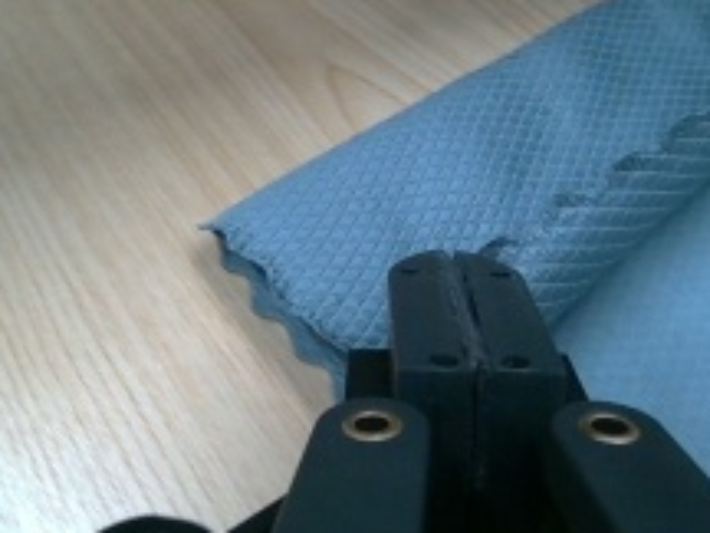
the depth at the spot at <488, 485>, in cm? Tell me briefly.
Along the camera's viewing axis, the spot at <488, 485> is 7.6 cm out.
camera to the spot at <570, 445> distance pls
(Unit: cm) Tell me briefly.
Relative to the camera, the spot at <570, 445> sits at a depth of 6.7 cm.
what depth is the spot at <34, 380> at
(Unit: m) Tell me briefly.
The z-distance from the camera to the spot at <34, 380> is 0.135 m.
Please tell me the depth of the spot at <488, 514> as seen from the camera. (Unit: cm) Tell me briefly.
The range from the camera to the spot at <488, 514> is 7.6 cm.
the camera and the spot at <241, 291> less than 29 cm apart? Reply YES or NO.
YES
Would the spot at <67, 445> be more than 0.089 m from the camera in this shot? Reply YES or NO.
YES
